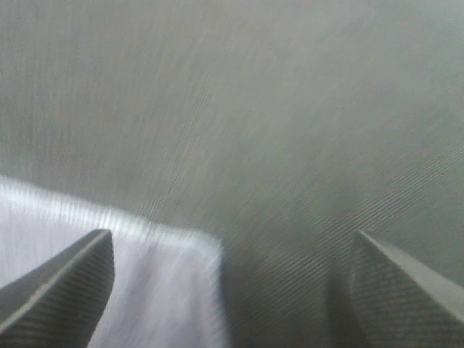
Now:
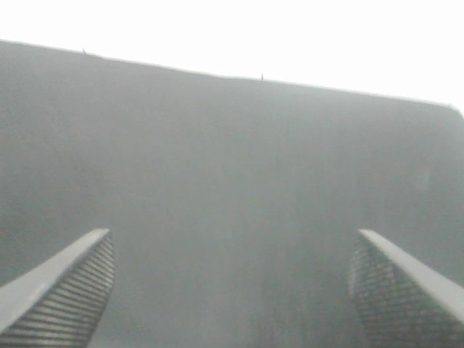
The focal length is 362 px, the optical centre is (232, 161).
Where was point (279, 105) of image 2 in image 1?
out of view
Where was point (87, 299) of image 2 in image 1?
on the gripper
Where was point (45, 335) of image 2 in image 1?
on the gripper
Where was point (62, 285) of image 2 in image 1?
on the gripper
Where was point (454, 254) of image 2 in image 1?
out of view
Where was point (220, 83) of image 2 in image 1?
out of view
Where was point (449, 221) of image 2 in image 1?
out of view
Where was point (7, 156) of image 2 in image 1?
out of view
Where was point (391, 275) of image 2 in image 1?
on the gripper
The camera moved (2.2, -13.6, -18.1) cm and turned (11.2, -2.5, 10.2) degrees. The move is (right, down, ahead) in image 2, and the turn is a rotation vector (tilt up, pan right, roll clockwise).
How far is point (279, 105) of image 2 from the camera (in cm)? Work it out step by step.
Match in image 1: out of view, so can't triangulate
Depth: about 53.7 cm
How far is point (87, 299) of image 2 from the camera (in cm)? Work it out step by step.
Match in image 1: it moves with the camera, so can't triangulate
Depth: about 9.9 cm
